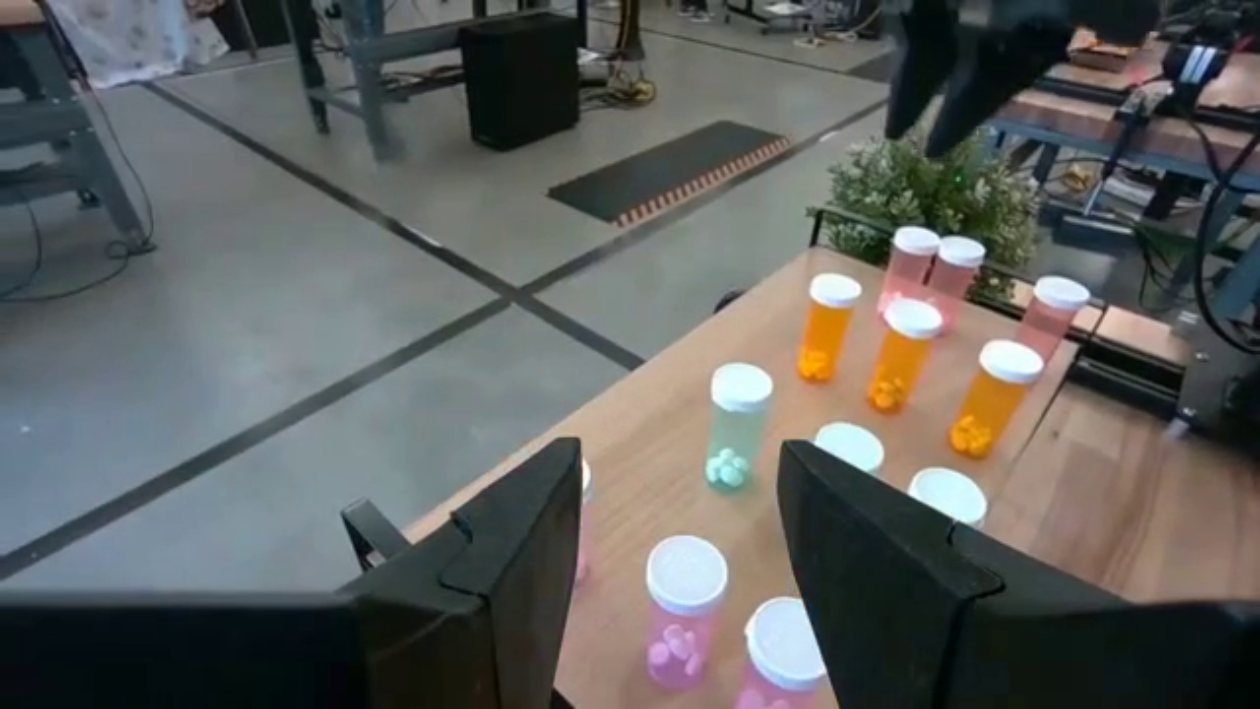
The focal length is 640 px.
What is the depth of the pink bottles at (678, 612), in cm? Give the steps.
Actual size ≈ 2.0 cm
Edge pixels: (652, 612), (715, 612)
Apparent size = 715 − 652 = 63 px
Distance = focal length × actual size / apparent size = 640 × 2.0 / 63 = 20.3 cm
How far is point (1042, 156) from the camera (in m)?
2.30
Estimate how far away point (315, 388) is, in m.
1.82
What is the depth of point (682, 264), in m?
2.43
